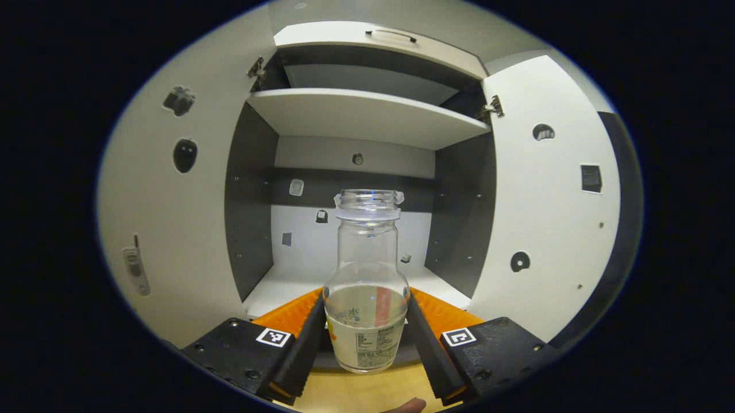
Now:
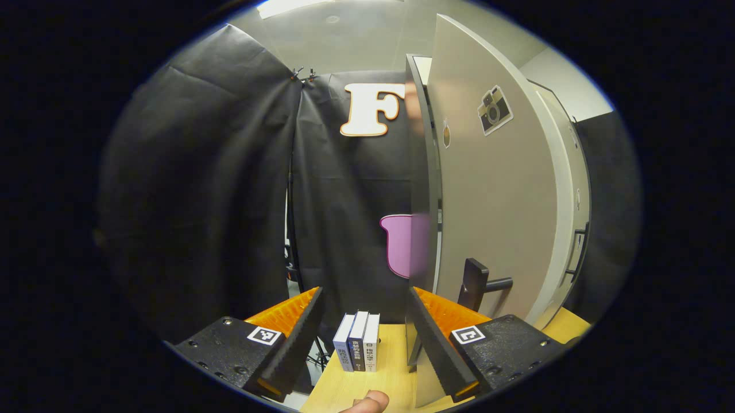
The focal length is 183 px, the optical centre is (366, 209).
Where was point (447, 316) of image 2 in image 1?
on the gripper
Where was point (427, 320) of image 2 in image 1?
on the gripper
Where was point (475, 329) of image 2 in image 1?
on the gripper
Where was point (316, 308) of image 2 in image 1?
on the gripper
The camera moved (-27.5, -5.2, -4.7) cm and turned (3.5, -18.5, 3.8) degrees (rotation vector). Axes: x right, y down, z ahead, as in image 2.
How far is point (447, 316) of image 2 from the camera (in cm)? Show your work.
Same point in image 1: it moves with the camera, so can't triangulate
Estimated depth ≈ 9.0 cm
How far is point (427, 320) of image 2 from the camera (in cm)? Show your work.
Same point in image 1: it moves with the camera, so can't triangulate
Estimated depth ≈ 8.8 cm
